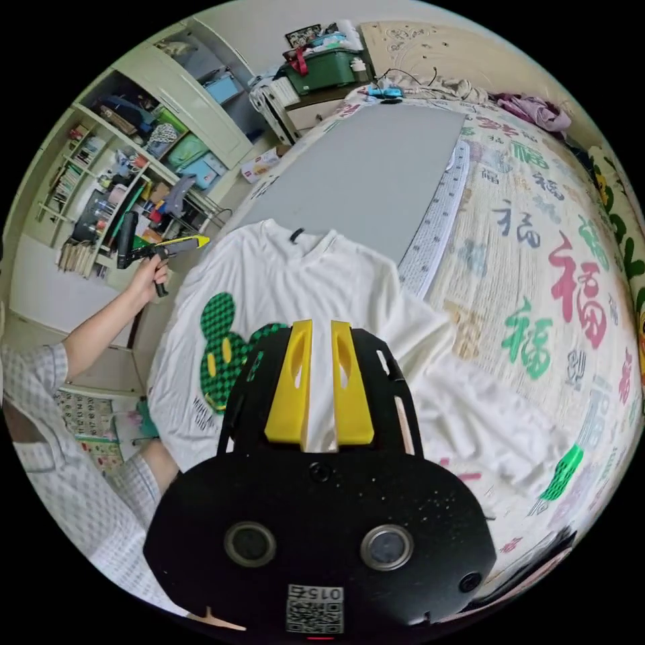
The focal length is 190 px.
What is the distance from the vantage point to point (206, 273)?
532mm

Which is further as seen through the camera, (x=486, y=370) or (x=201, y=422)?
(x=201, y=422)

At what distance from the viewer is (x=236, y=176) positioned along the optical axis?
1.907 meters

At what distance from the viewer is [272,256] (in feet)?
1.461

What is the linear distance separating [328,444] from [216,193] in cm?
280.5

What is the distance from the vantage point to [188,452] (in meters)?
0.409

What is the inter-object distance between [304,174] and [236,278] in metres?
0.420

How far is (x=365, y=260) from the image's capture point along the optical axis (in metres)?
0.354

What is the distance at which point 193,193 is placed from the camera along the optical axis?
61.73 inches

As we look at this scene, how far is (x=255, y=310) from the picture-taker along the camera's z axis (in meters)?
0.421

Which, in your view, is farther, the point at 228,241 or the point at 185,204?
the point at 185,204

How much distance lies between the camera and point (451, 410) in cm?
24.2

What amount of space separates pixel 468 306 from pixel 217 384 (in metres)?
0.562

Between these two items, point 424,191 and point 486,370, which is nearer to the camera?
point 486,370

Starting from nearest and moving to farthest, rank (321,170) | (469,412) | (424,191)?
(469,412)
(424,191)
(321,170)

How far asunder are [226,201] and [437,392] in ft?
8.767

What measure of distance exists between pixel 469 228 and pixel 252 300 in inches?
20.19

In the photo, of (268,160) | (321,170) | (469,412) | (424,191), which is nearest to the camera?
(469,412)

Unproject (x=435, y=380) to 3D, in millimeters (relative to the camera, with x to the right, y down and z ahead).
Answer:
(188, 85, 264)

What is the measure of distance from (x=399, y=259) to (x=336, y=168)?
397 mm

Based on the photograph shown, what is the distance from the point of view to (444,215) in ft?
1.026

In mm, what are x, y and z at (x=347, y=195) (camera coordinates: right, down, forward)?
(73, -342, 417)

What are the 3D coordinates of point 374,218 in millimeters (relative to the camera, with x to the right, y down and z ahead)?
(124, -244, 371)
